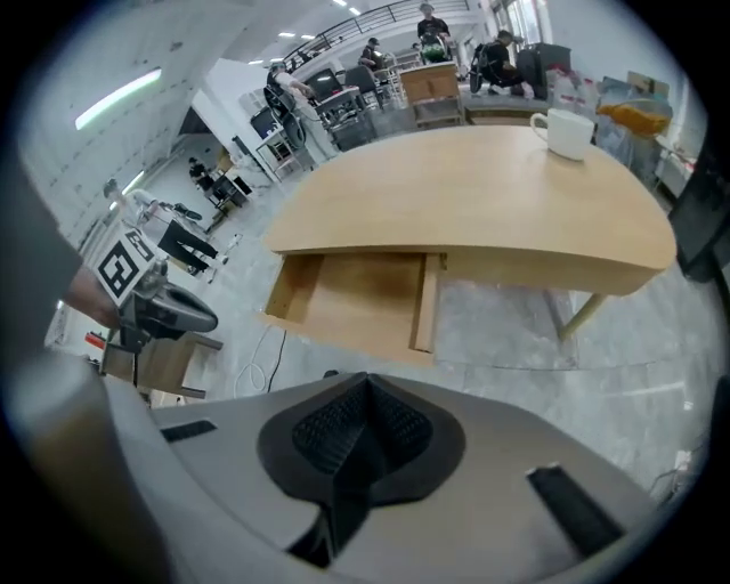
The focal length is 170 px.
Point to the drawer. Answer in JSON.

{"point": [353, 298]}

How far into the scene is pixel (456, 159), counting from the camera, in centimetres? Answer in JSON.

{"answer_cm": 28.3}

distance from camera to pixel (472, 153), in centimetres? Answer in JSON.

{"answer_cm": 27.6}

